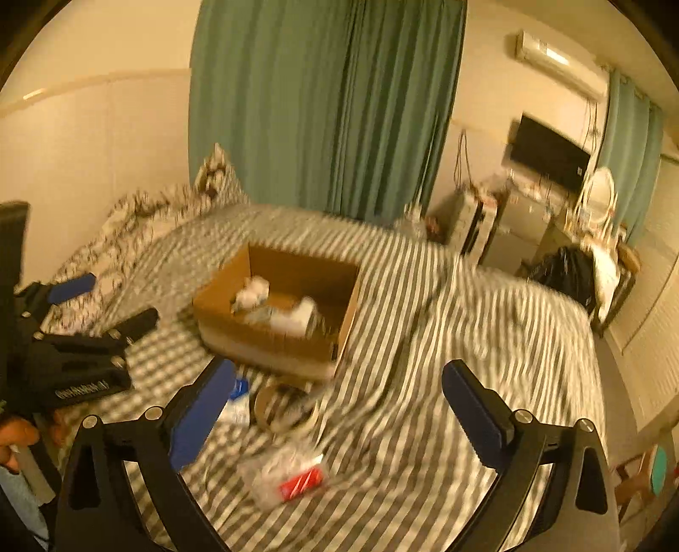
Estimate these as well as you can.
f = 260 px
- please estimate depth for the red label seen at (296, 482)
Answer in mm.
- 211 mm
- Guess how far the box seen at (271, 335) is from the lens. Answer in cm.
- 31.5 cm
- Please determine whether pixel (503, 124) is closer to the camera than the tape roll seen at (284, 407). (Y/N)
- N
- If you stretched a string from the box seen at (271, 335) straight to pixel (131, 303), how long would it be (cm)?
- 28.9 cm
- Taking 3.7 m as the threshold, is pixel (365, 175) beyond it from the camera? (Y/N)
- N
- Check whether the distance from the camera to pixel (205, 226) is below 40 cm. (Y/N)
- N
